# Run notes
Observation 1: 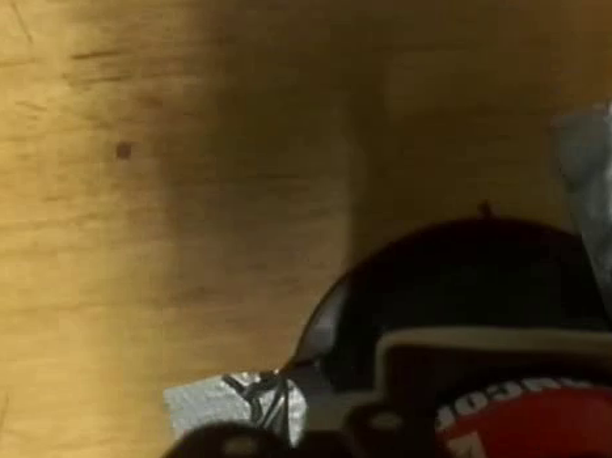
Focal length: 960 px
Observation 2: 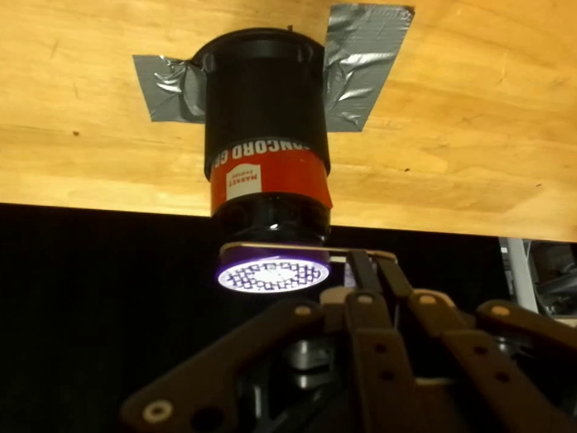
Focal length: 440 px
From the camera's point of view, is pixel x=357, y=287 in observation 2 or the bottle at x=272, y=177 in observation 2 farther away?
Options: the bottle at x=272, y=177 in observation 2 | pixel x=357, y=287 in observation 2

the bottle at x=272, y=177 in observation 2

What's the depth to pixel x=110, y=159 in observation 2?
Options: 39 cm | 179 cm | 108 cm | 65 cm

39 cm

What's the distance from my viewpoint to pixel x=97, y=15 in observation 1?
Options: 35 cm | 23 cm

23 cm

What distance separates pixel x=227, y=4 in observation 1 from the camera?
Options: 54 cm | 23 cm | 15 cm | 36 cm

23 cm

